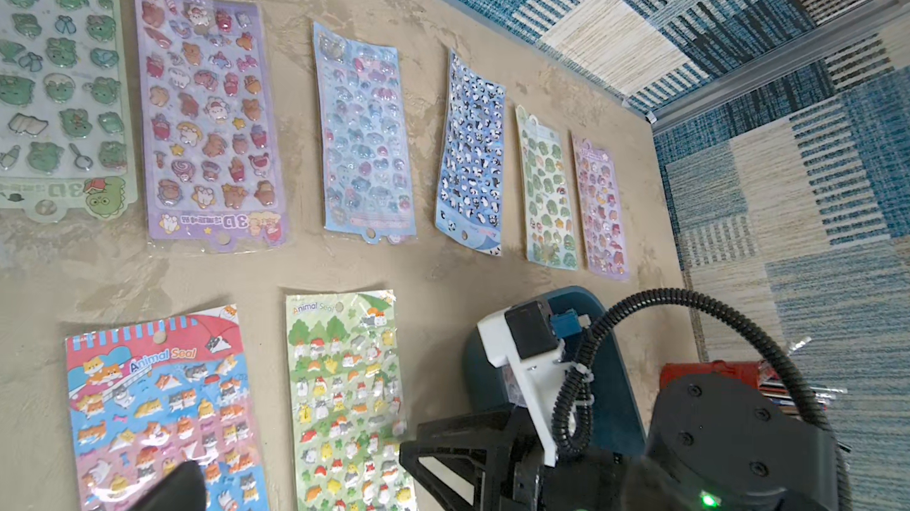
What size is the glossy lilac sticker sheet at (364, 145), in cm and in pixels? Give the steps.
True size ≈ 19.6 cm
Edge pixels: (358, 42), (371, 242)
Size in the image = √((371 − 358)² + (242 − 42)²) = 200 px
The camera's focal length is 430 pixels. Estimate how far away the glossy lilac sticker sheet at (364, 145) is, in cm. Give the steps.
Depth = focal length × true size ÷ size in the image = 430 × 19.6 ÷ 200 = 42.1 cm
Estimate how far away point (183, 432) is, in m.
0.267
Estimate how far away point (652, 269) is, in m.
0.669
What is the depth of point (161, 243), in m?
0.287
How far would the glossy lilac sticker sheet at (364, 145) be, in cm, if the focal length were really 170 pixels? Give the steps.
Depth = focal length × true size ÷ size in the image = 170 × 19.6 ÷ 200 = 16.7 cm
